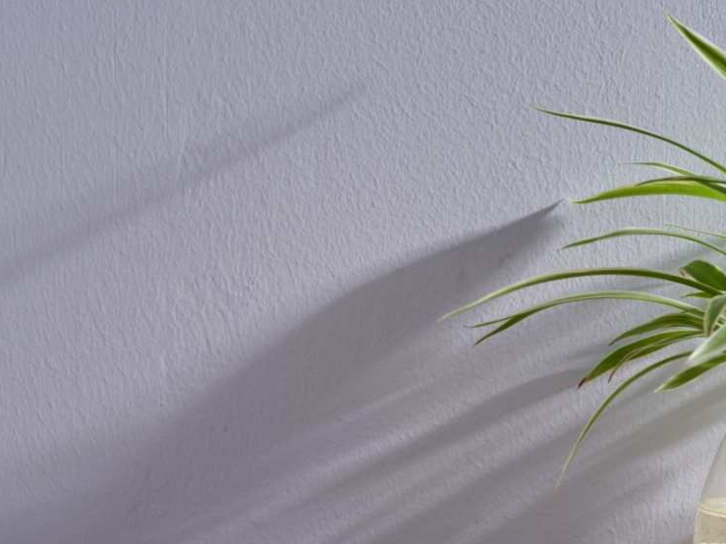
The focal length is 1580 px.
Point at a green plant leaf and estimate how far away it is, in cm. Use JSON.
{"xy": [592, 274], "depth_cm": 63.2}
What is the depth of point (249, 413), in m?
0.703
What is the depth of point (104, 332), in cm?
70.4
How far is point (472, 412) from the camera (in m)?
0.699
